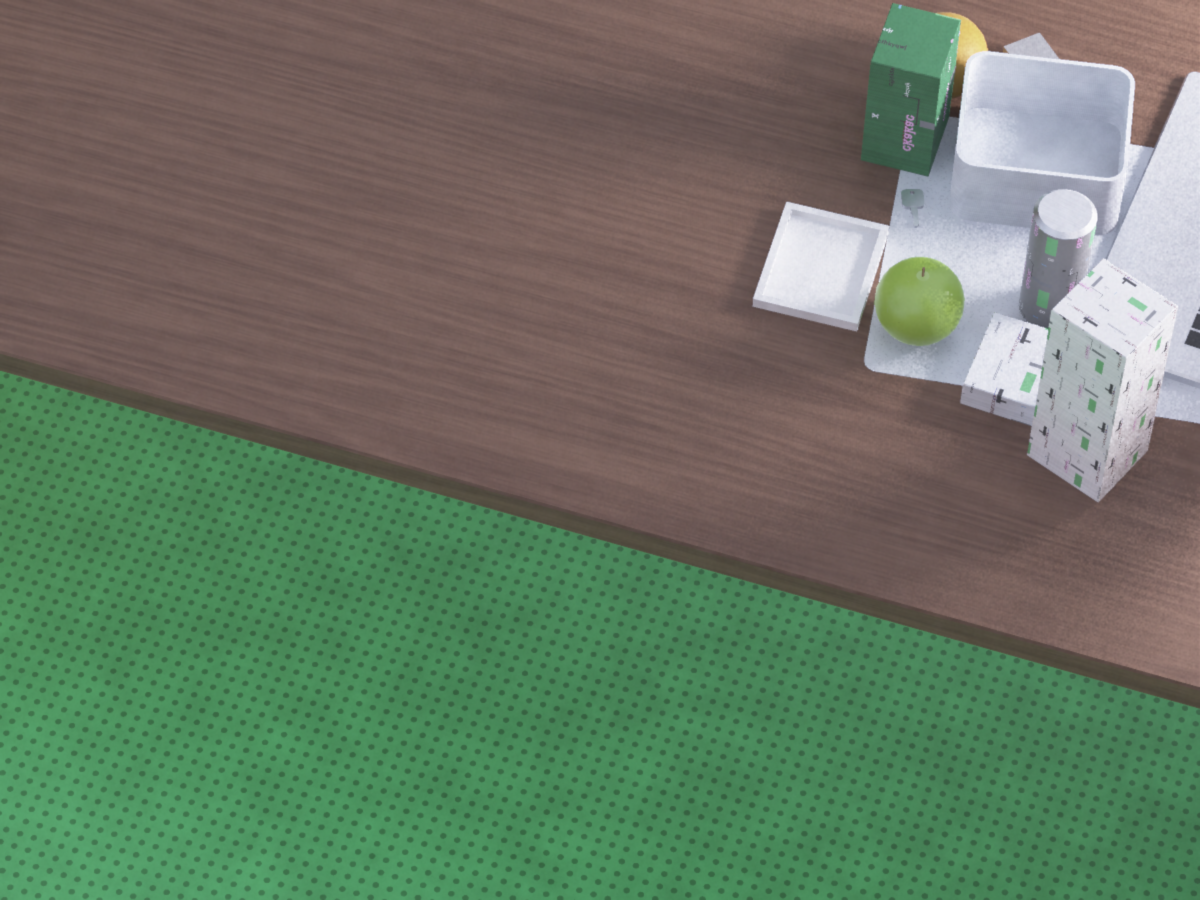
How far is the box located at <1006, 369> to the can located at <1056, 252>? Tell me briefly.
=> Roughly 0.11 metres in a straight line.
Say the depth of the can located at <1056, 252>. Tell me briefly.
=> I'd estimate 3.37 metres.
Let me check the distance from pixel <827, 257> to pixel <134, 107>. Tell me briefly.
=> Close to 0.63 metres.
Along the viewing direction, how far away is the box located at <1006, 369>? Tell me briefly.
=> Maybe 3.40 metres.
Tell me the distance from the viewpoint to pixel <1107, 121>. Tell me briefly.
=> Around 3.59 metres.
